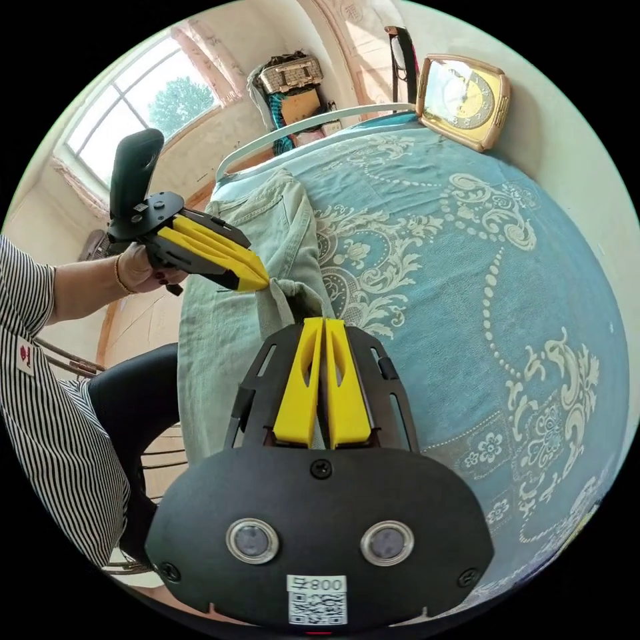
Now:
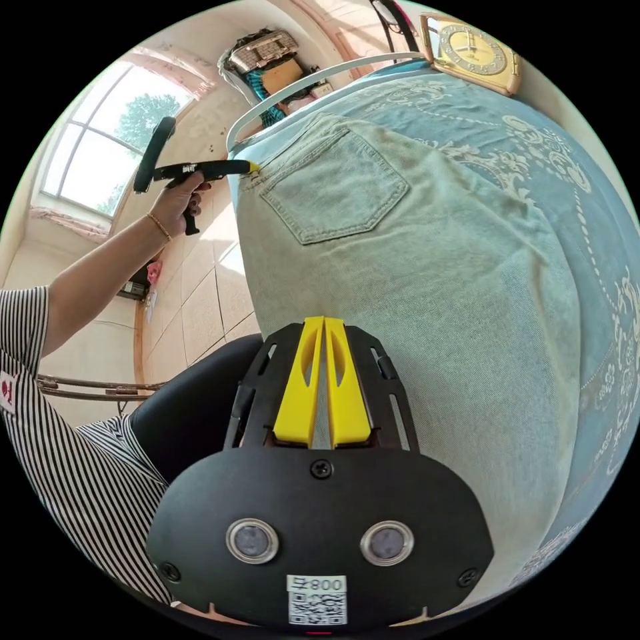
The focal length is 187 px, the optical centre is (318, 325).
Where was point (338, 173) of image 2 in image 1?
[261, 236]
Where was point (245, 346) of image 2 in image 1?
[173, 349]
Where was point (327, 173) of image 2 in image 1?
[254, 234]
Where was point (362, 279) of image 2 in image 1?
[239, 321]
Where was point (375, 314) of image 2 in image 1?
[238, 345]
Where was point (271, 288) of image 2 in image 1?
[193, 315]
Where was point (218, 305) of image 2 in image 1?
hidden
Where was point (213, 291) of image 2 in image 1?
hidden
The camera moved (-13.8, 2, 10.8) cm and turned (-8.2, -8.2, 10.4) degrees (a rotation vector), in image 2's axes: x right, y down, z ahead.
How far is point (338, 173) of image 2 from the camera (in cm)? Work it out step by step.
In image 1: (261, 236)
Lens distortion: too large to triangulate
Depth: about 23.4 cm
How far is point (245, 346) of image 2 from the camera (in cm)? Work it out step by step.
In image 1: (173, 349)
Lens distortion: too large to triangulate
Depth: about 26.7 cm
